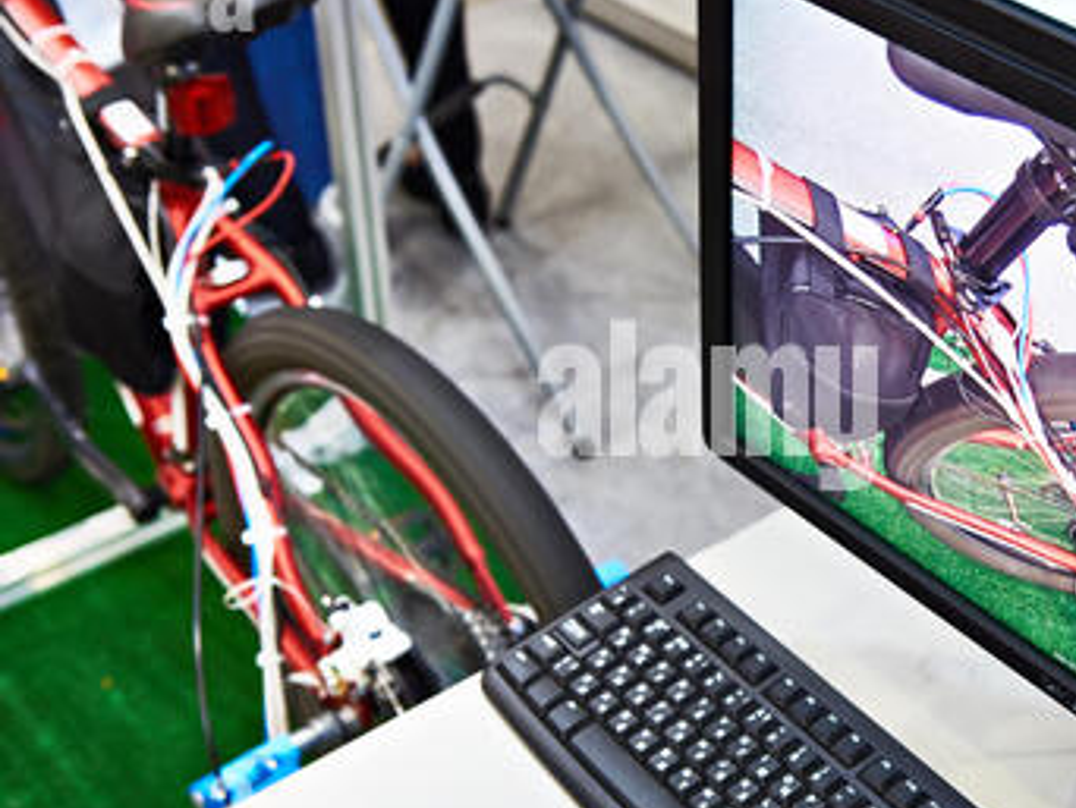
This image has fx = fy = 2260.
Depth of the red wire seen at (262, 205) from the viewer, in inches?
97 in
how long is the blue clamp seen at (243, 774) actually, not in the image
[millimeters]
108 mm
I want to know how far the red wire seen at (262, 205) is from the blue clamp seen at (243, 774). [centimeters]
70 cm
